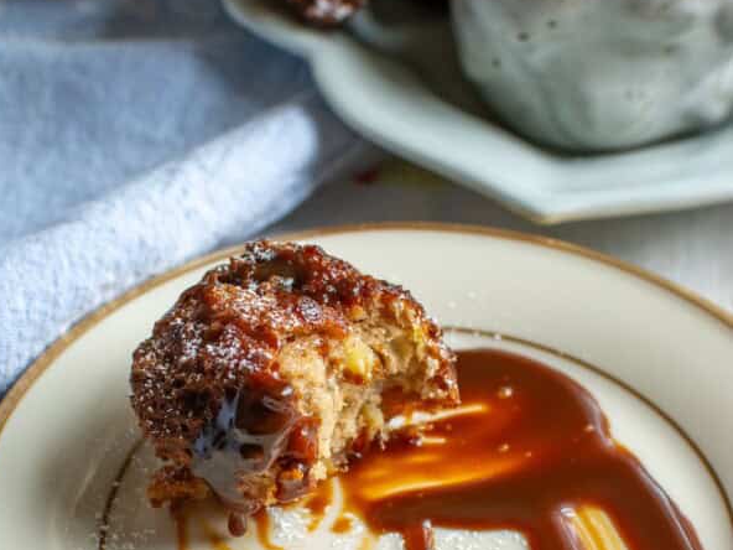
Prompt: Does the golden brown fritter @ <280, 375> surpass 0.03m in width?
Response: yes

